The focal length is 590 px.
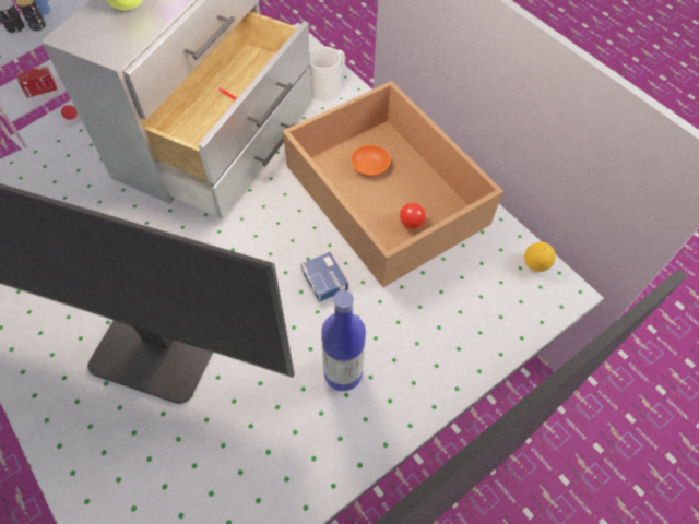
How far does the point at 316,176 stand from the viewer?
4.171 feet

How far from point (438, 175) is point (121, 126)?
0.707m

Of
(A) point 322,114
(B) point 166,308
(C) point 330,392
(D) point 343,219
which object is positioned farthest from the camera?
(A) point 322,114

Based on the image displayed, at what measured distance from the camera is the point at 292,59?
4.337ft

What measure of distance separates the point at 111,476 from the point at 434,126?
3.150 ft

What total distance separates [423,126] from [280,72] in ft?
1.129

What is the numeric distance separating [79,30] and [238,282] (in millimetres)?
657

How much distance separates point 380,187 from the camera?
1388mm

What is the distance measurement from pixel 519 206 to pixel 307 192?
0.765 metres

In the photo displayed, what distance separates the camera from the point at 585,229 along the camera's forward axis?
1.636 metres

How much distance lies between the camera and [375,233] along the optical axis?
131.9 centimetres

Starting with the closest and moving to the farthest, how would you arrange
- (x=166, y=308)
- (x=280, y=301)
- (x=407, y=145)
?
1. (x=280, y=301)
2. (x=166, y=308)
3. (x=407, y=145)

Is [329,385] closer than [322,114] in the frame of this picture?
Yes

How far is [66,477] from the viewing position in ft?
3.409

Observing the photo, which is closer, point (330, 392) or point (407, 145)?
point (330, 392)

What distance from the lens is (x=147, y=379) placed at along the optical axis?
1125 millimetres

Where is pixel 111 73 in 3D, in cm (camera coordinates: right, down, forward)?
(-42.0, -33.3, 104.7)

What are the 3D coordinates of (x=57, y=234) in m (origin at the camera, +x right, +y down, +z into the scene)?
(-0.412, -0.039, 0.835)

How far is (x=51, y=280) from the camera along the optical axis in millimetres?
1004

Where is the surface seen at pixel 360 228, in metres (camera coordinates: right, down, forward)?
(0.023, -0.067, 1.191)

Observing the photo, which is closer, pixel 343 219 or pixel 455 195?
pixel 343 219

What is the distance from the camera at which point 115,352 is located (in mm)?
1154

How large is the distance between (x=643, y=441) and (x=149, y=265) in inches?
73.48
